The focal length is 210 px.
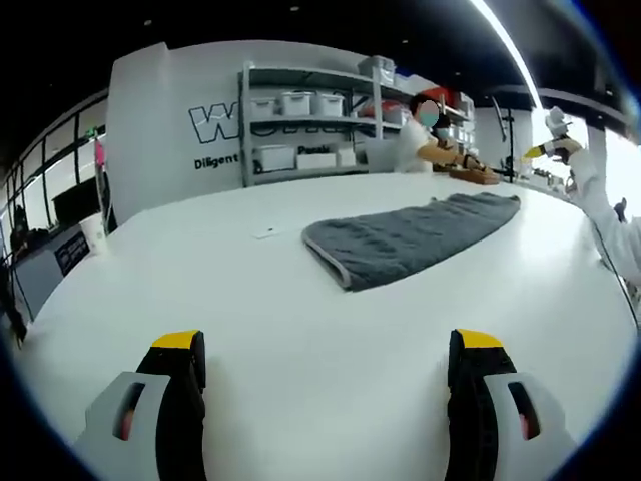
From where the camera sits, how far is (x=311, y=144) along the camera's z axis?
2.586 metres

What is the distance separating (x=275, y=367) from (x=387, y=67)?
3.176 metres

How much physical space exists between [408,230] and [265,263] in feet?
0.643

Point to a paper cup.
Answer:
(94,233)

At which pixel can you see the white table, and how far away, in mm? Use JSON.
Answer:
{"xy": [250, 301], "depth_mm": 174}

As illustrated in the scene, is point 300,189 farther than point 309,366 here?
Yes

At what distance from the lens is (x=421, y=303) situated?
159 millimetres

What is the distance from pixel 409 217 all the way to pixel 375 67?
2591mm

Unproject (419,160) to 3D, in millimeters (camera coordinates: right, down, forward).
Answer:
(662, -557, 1313)

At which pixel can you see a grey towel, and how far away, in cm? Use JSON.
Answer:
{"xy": [407, 238], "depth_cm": 26.0}

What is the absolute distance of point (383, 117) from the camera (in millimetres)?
2646

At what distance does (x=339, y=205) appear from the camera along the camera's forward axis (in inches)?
18.22

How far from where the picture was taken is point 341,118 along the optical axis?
6.461 ft

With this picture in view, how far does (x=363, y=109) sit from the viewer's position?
268.1 centimetres

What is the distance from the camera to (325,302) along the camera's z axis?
17.1cm

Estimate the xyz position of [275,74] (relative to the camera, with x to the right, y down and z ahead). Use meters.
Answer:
(-0.512, -1.735, 1.684)

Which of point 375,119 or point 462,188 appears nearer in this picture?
point 462,188

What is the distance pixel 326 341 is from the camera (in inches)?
5.21

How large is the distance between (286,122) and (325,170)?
691 millimetres

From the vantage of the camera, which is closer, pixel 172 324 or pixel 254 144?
pixel 172 324
